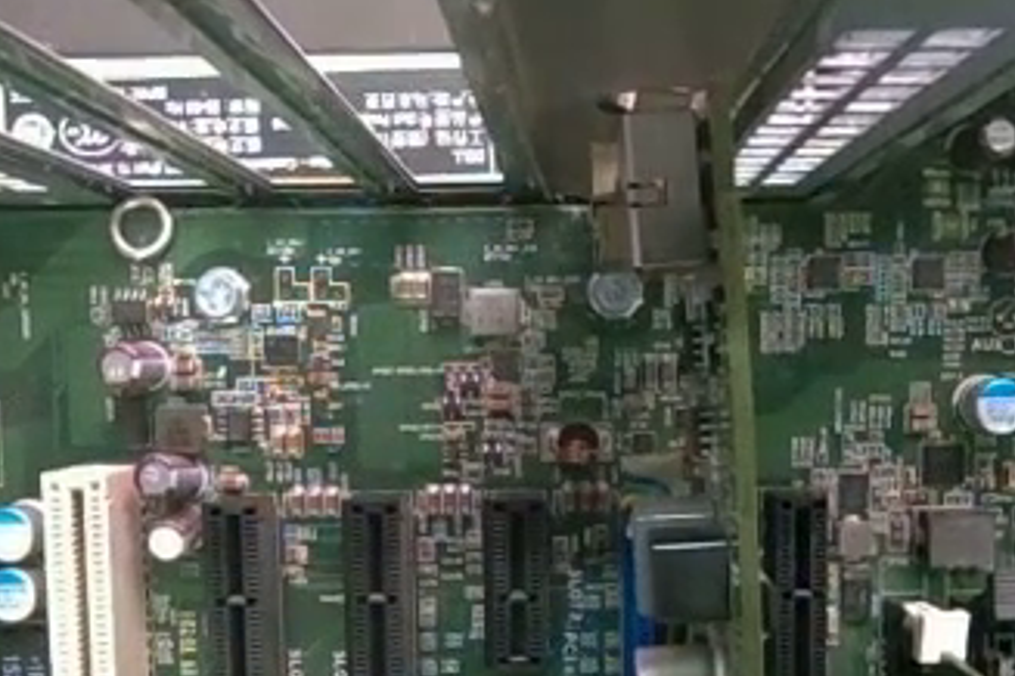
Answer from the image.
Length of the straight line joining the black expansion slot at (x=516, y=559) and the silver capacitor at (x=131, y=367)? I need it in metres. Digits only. 0.061
